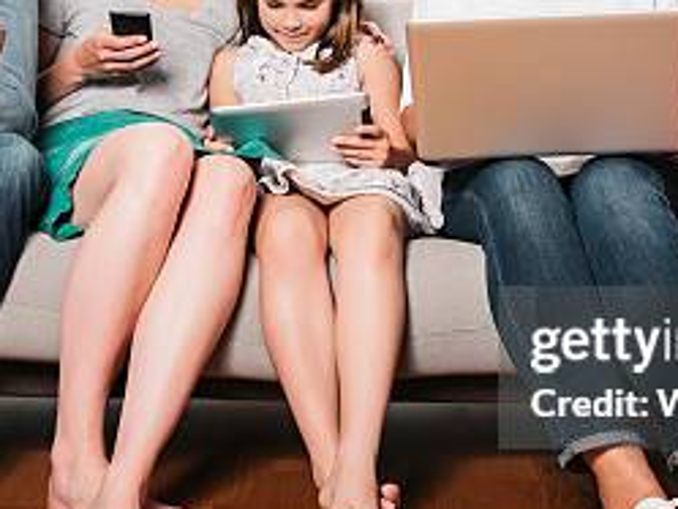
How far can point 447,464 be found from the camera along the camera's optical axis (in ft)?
9.17

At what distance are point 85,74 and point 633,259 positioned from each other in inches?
36.8

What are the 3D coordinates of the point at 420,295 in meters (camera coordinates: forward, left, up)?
(2.45, -0.11, -0.06)

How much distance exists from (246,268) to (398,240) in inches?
8.9

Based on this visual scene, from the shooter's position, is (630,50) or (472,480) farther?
(472,480)

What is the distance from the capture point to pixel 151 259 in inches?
92.4

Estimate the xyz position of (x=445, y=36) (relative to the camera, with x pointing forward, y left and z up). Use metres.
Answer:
(2.18, -0.13, 0.27)

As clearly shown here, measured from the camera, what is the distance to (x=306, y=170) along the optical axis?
250cm

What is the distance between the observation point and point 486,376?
2.50 meters

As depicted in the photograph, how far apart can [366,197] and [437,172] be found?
197 mm

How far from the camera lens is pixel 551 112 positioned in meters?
2.26

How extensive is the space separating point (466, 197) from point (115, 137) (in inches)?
19.1

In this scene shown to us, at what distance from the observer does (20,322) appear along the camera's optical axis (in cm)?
250

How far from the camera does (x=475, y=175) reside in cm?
241

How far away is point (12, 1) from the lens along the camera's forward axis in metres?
2.65

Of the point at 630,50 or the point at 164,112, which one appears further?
the point at 164,112

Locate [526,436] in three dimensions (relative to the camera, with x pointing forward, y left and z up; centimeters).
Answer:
(251, -26, -25)

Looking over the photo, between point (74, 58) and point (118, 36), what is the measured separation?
16 centimetres

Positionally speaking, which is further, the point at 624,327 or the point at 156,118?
the point at 156,118

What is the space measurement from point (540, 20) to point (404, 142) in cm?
46

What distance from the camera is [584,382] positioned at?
2198 millimetres
